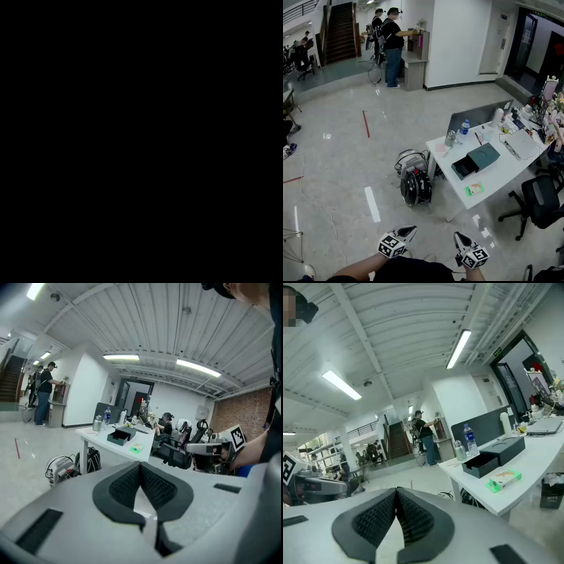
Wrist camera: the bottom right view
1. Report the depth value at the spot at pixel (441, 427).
3.00 meters.
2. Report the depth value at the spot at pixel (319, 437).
2.86 meters.
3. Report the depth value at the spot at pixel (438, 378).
3.02 meters.
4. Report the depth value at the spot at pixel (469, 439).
0.71 meters.
